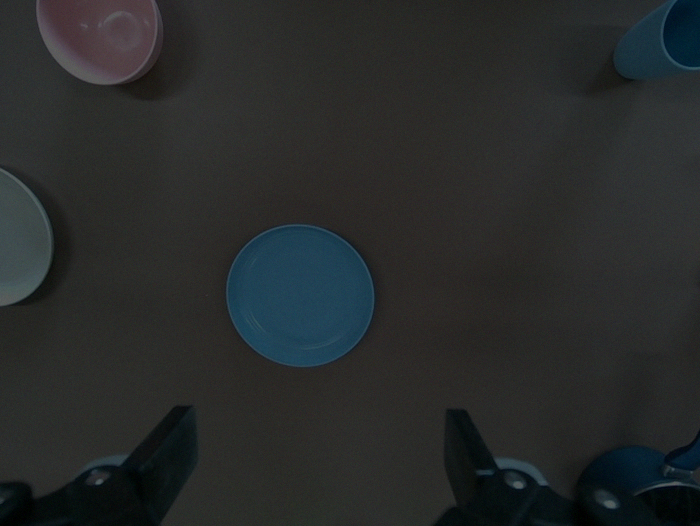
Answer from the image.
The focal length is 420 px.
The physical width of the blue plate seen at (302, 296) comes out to 20.3cm.
